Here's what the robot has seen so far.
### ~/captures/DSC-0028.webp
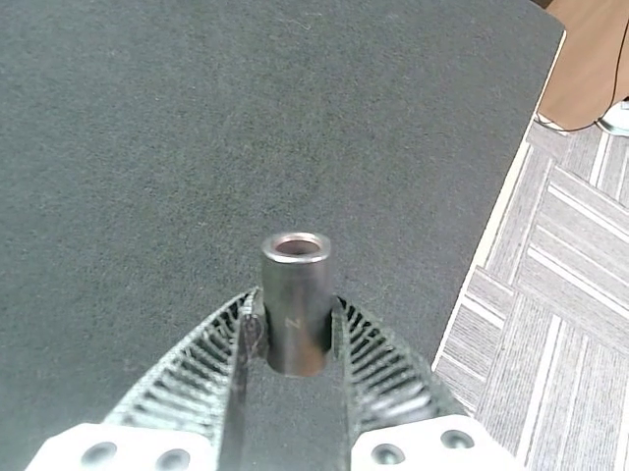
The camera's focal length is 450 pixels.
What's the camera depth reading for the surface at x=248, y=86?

25.9 cm

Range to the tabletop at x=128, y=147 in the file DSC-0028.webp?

22.4 cm

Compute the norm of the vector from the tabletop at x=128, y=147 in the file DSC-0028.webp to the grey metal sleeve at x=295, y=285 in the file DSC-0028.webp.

15.1 cm

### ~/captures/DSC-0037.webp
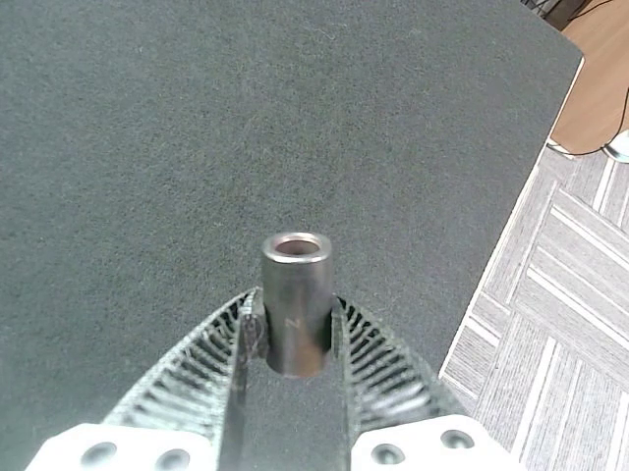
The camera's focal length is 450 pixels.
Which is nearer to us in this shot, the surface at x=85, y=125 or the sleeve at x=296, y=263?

the sleeve at x=296, y=263

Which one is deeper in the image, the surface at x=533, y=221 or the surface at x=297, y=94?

the surface at x=533, y=221

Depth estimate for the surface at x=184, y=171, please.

22.6 cm

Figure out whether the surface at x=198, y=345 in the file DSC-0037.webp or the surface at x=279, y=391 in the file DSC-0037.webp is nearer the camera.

the surface at x=198, y=345 in the file DSC-0037.webp

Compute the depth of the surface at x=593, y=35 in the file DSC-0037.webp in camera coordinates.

94.0 cm

